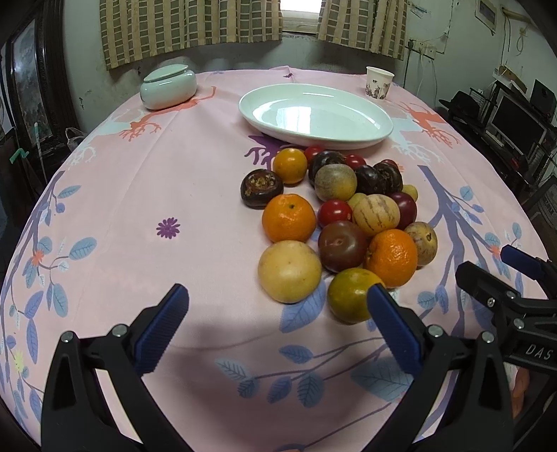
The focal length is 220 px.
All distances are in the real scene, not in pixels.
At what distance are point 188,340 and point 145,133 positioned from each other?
346mm

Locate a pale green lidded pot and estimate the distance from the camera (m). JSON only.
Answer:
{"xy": [169, 88], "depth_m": 0.351}

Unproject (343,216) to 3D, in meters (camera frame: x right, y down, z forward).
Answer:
(0.056, -0.008, 0.182)

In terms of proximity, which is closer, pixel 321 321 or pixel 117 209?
pixel 321 321

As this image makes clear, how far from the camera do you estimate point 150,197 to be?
21.7cm

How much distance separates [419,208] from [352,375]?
20.1 cm

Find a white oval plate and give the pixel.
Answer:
(362, 137)

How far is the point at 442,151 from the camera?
1.023ft

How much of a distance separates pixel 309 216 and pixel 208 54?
1.115 metres

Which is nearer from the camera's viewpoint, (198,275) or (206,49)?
(198,275)

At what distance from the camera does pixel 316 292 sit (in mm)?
161

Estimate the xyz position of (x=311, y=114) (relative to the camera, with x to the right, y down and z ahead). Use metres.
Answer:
(0.059, -0.197, 0.346)

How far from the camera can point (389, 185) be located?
206mm

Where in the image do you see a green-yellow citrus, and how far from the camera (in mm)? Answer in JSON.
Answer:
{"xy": [353, 299], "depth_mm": 128}

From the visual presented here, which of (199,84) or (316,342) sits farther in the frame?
(199,84)

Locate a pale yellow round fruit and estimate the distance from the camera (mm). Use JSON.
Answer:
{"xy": [289, 271], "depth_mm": 142}

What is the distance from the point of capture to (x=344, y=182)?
194 mm

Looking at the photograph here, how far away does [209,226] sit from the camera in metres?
0.198

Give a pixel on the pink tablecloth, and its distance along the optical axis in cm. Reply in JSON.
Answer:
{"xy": [135, 217], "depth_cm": 19.8}

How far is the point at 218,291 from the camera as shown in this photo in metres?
0.159

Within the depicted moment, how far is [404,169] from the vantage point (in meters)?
0.268

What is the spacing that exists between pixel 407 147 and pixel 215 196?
1.051 ft
